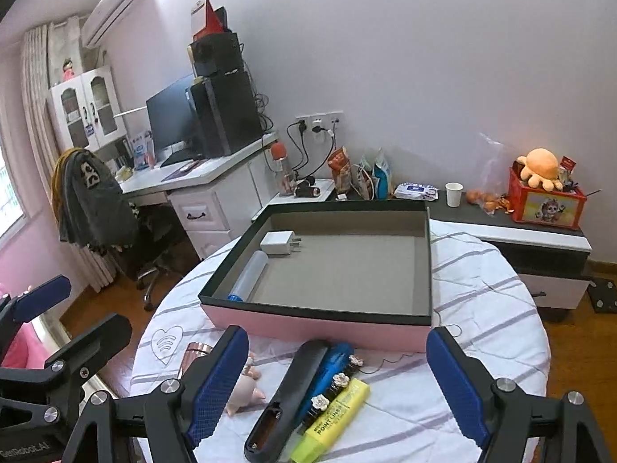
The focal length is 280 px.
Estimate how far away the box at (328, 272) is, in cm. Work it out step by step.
Physical size ≈ 29.5 cm
Opposite edges: (216, 269), (431, 276)
Size in the image = √((431 − 216)² + (276 − 269)²) = 215 px
Depth = focal length × physical size ÷ size in the image = 280 × 29.5 ÷ 215 = 38.4 cm
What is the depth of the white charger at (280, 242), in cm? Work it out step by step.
Physical size ≈ 6.6 cm
Opposite edges: (260, 243), (300, 242)
Size in the image = √((300 − 260)² + (243 − 242)²) = 40 px
Depth = focal length × physical size ÷ size in the image = 280 × 6.6 ÷ 40 = 46.2 cm
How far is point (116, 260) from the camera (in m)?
1.24
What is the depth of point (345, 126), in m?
1.17
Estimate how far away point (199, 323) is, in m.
0.35
